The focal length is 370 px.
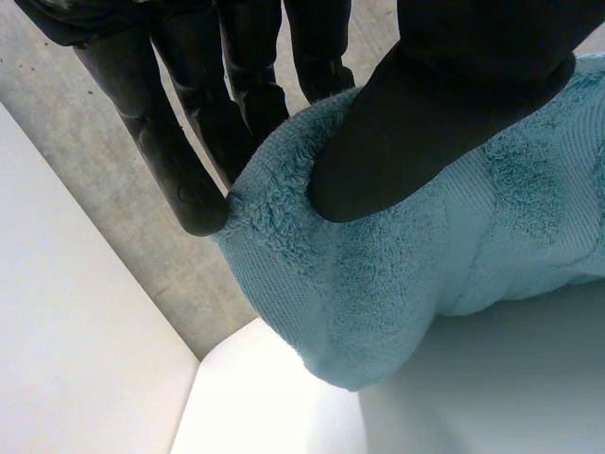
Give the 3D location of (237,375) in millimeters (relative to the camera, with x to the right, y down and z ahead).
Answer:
(-91, 201, 513)

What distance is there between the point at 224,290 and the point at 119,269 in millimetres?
176

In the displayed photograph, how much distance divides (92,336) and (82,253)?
0.473ft

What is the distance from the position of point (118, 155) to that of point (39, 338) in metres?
0.337

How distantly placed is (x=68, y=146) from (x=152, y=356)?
368 mm

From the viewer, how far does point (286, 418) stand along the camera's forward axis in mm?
376

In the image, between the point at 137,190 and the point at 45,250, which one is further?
the point at 137,190

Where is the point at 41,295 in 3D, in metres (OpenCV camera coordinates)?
(-0.296, 0.074, 0.414)

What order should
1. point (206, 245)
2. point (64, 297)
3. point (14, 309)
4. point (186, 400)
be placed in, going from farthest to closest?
1. point (206, 245)
2. point (186, 400)
3. point (64, 297)
4. point (14, 309)

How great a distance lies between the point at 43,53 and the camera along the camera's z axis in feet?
1.906

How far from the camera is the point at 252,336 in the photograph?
23.77 inches

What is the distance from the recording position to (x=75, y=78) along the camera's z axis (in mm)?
591

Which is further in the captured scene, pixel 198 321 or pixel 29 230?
pixel 198 321

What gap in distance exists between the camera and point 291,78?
62.8 centimetres

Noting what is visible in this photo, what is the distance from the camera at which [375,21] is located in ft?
2.071

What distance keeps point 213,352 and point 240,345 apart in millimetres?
75

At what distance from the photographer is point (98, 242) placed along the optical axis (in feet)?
1.949

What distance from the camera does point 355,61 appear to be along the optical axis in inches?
25.07

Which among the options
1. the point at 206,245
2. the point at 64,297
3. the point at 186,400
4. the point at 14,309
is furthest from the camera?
the point at 206,245

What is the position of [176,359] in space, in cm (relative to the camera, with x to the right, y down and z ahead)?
(-20.1, 20.5, 58.5)

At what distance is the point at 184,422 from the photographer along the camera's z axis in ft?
1.559

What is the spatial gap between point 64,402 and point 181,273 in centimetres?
31.0
